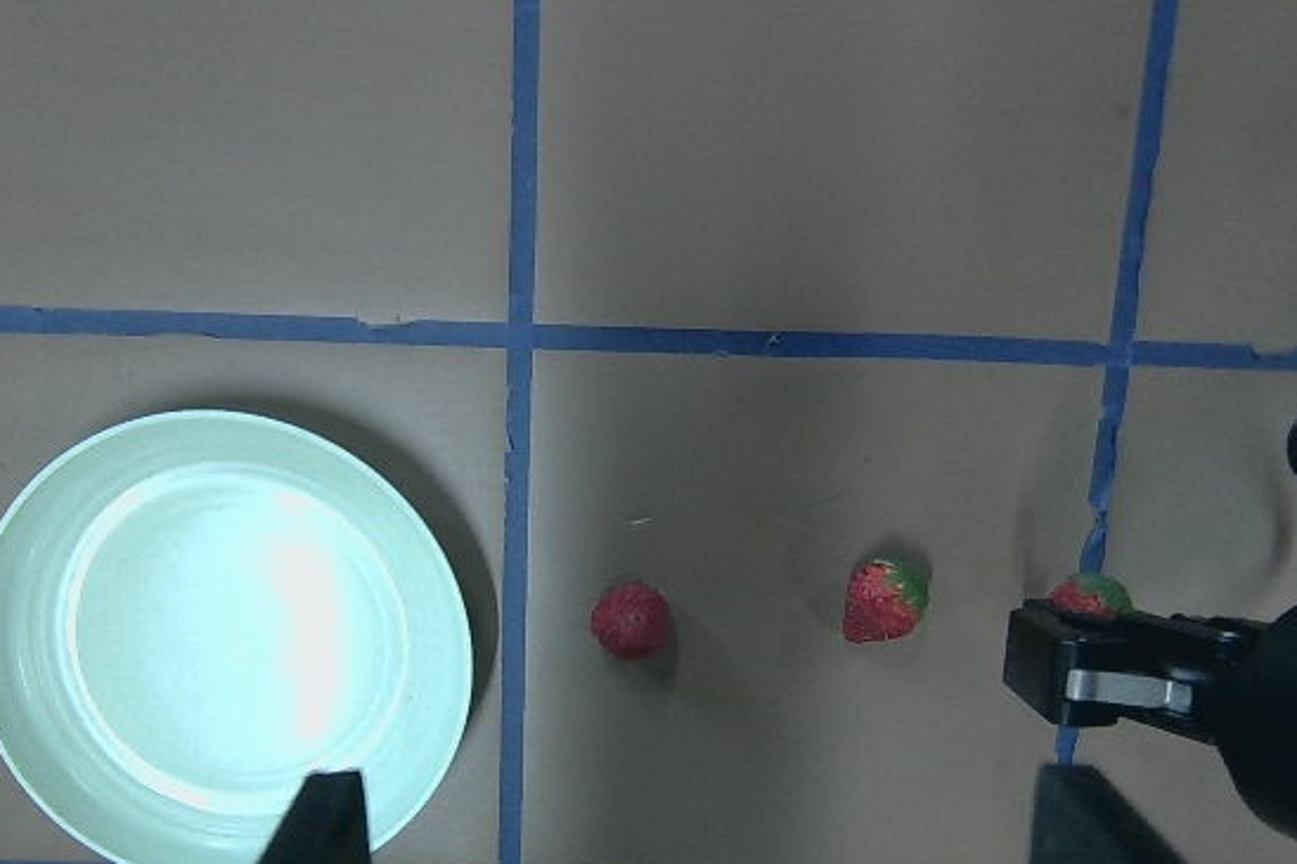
**Does the red strawberry seen at <886, 592> fit in 7cm of space side to side?**
Yes

**How far is the red strawberry seen at <886, 592> from me, looking through this camera, in centimetres?**
I'd estimate 43.0cm.

**Determine the distance from the red strawberry seen at <886, 592> to the plate seen at <216, 611>. Give it in centimetres.**
Around 26.8cm, point to point.

